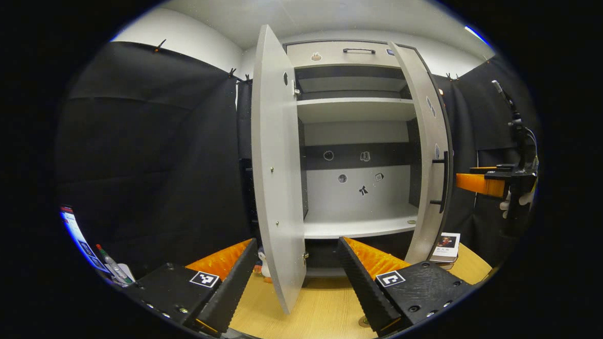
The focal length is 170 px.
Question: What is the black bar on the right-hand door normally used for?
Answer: It is a handle used for pulling the door open or closed.

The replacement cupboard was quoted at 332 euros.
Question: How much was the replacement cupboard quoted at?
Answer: 332 euros

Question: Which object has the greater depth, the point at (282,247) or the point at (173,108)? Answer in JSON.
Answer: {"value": "point at (173,108)"}

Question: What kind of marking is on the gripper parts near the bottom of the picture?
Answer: They carry small square black-and-white tags.

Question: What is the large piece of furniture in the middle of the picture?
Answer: It is a cabinet with its doors standing open.

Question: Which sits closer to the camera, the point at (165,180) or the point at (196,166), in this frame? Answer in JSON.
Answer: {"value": "point at (165,180)"}

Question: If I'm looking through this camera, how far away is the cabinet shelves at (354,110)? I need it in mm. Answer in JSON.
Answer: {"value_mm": 499}

